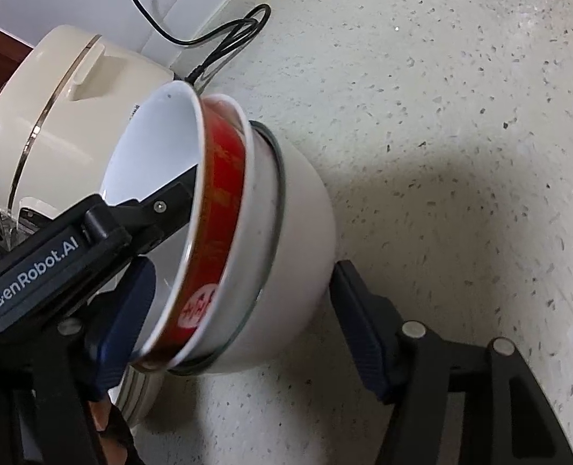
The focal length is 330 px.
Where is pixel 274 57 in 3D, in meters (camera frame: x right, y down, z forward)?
(-0.007, -0.155, 0.262)

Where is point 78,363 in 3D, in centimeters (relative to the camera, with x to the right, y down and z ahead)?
(-4.8, 3.4, 6.4)

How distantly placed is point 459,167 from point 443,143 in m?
0.015

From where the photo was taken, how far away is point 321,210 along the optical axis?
0.357 feet

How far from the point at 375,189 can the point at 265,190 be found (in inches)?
2.74

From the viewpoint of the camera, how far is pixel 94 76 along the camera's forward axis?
25.7cm

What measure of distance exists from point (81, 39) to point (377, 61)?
12.37 inches

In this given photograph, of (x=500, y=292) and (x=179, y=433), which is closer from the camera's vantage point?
(x=500, y=292)

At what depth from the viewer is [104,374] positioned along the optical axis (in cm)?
6.7

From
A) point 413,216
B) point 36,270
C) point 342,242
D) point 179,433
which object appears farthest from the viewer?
point 179,433

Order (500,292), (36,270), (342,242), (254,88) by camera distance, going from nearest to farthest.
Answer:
(36,270) < (500,292) < (342,242) < (254,88)

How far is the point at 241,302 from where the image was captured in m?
0.089

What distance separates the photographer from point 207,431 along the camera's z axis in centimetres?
16.1

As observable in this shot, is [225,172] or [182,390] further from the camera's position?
[182,390]

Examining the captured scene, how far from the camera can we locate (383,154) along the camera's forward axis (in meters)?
0.146

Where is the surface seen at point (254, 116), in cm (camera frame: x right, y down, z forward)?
(-2.5, -9.3, 25.0)

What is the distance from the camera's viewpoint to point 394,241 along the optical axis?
0.128 m

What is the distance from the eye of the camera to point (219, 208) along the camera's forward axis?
0.083 m

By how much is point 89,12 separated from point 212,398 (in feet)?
1.655

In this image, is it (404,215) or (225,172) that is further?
(404,215)

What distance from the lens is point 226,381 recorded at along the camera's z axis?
0.545 ft

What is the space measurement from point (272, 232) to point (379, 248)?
5.9 cm

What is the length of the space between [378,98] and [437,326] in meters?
0.116
